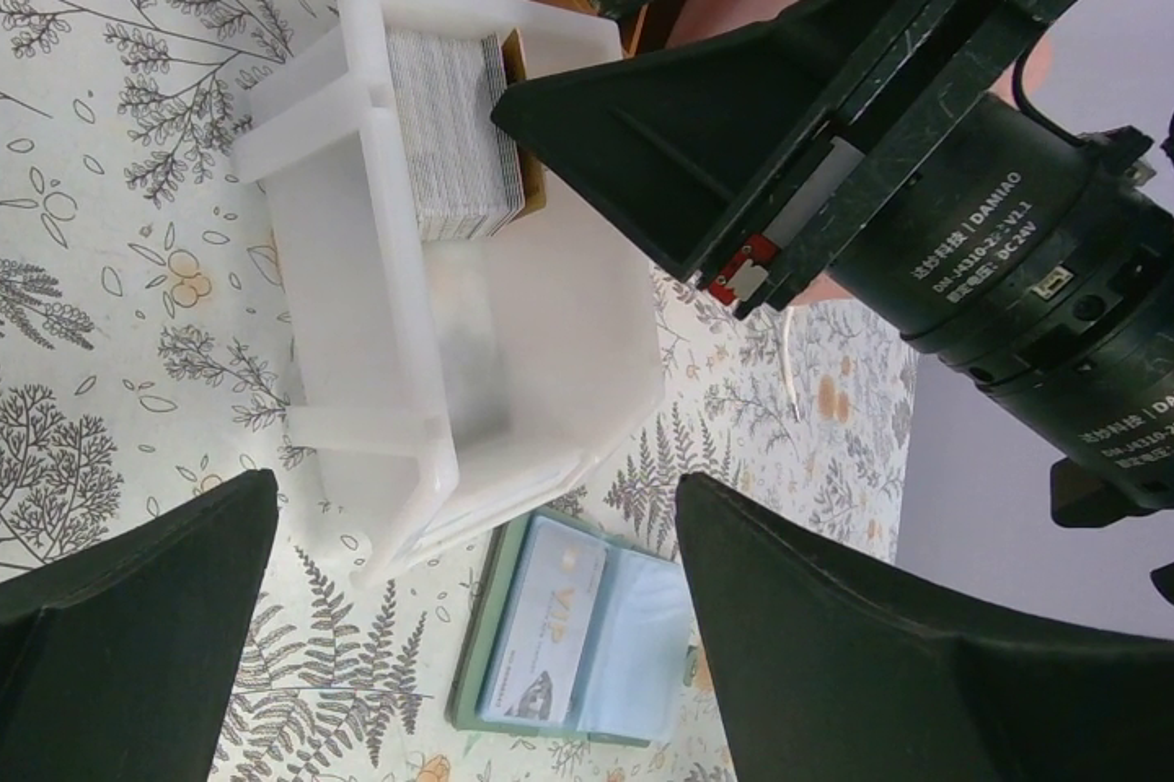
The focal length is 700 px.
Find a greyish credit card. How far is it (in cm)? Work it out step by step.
Position in the image: (538, 644)
Edge pixels: (520, 724), (570, 528)
Size in the image = sqrt((570 - 520)**2 + (724 - 528)**2) = 202 px
Physical size ~ 9.1 cm
Depth = focal length * physical size / size in the image = 700 * 9.1 / 202 = 31.5 cm
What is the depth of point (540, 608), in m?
0.326
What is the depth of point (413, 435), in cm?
19.1
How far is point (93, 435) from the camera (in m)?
0.204
